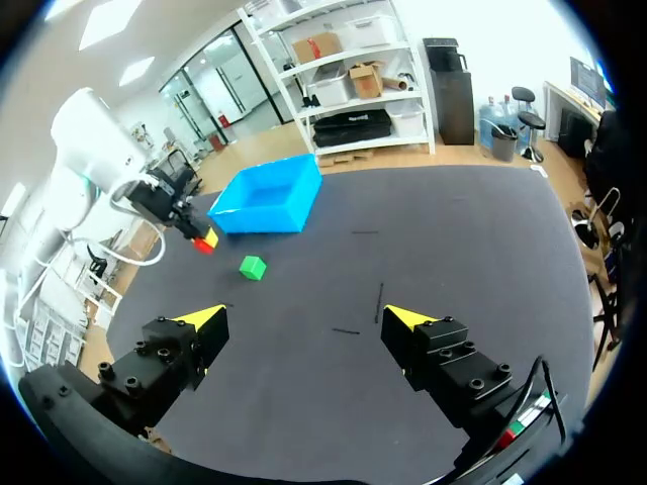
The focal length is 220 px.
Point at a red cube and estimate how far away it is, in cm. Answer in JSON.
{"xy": [205, 244], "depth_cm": 37.0}
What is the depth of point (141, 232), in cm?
259.2
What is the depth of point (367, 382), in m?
0.199
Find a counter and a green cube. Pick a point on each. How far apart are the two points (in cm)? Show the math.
Counter: at (424, 252), depth ≈ 28.0 cm
Green cube: at (252, 267), depth ≈ 35.1 cm
Gap in the image plane ≈ 26.5 cm
Depth gap = 35.1 - 28.0 = 7.1 cm
Total distance = sqrt(gap in the image plane^2 + depth gap^2) = sqrt(26.5^2 + 7.1^2) = 27.4 cm
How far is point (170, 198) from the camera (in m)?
0.289
